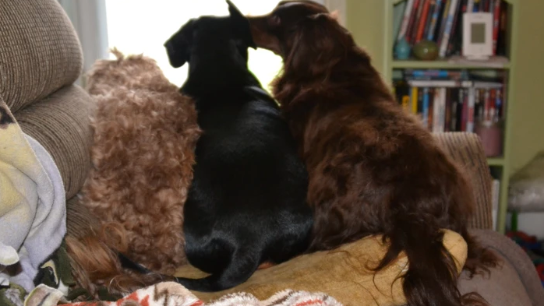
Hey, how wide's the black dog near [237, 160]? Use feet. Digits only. 0.7
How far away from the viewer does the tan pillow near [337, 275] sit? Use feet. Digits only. 6.2
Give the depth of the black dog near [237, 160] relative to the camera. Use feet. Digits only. 6.6
